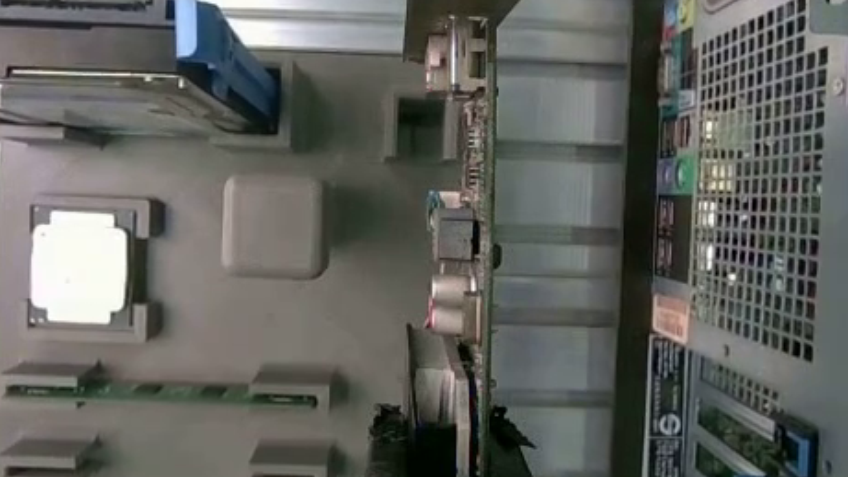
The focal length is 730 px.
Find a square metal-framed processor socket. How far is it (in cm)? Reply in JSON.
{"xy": [89, 242], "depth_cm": 32.2}
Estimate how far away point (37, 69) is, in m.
0.188
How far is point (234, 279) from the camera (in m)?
0.339
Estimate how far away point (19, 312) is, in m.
0.329
